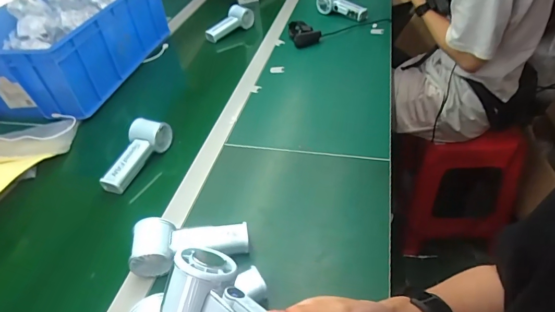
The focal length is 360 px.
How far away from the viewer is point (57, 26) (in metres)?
0.918

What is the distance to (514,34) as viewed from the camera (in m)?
0.831

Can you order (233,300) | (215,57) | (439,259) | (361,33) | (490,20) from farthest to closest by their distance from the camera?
(439,259) > (215,57) > (361,33) > (490,20) > (233,300)

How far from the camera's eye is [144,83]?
3.488 ft

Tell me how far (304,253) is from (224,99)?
0.890m

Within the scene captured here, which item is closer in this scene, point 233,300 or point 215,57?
point 233,300

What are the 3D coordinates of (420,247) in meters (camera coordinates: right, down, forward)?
(0.509, 0.324, 1.296)

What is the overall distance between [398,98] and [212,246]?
77.5 cm

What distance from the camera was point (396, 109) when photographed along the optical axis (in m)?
1.069

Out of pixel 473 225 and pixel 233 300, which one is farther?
pixel 473 225

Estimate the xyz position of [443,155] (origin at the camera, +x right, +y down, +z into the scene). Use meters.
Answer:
(0.490, -0.001, 1.074)

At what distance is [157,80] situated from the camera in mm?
1145

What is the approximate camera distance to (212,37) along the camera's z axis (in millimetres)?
1059

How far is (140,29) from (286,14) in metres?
0.581

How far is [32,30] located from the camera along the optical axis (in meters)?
0.974

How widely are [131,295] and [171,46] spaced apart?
82.0cm

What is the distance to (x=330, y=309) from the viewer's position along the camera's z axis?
0.284 metres

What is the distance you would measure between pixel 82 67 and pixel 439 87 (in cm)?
89.6

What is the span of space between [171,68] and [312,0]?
49.7 centimetres

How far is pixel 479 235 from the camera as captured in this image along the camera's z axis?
1241 millimetres

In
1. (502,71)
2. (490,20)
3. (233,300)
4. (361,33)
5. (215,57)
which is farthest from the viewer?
(215,57)

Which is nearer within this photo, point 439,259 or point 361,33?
point 361,33

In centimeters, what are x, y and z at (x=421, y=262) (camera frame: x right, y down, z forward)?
(52.3, 38.7, 132.1)
